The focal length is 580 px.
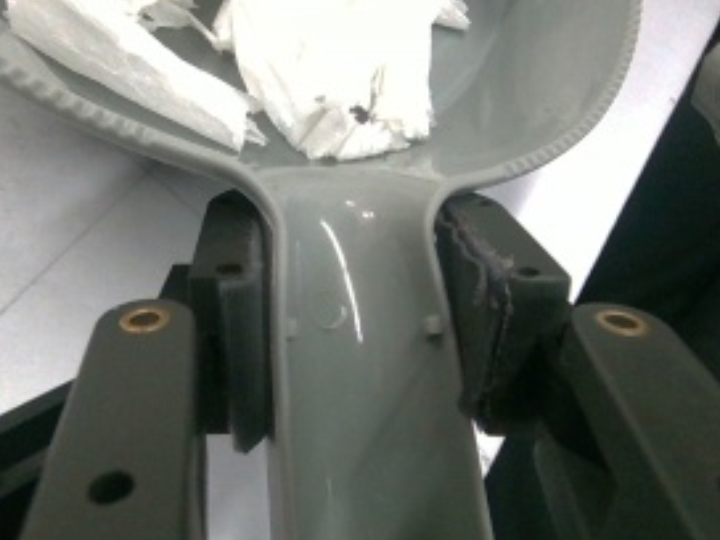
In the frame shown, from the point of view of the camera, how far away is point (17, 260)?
111 mm

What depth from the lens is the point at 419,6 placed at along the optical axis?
0.123m

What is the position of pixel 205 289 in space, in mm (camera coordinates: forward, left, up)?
(76, 21, -3)

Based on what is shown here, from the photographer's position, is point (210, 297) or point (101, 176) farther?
point (101, 176)

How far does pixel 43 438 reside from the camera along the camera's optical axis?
0.066 meters

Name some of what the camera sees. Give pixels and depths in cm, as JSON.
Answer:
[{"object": "scraps", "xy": [321, 51], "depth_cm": 11.2}]

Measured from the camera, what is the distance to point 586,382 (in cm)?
7.3

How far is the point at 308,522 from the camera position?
76 mm

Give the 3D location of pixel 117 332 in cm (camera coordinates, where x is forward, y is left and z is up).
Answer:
(7.0, 3.1, -0.8)

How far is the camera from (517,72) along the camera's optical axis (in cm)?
13.8

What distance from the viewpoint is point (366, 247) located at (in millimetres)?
94

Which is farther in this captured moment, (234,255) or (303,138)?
(303,138)

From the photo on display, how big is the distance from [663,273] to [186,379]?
312mm

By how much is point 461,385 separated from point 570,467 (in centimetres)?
1.8

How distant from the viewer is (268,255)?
0.296 ft

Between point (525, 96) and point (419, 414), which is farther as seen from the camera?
point (525, 96)

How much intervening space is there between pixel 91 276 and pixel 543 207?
0.125 metres

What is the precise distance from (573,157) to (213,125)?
0.399 feet
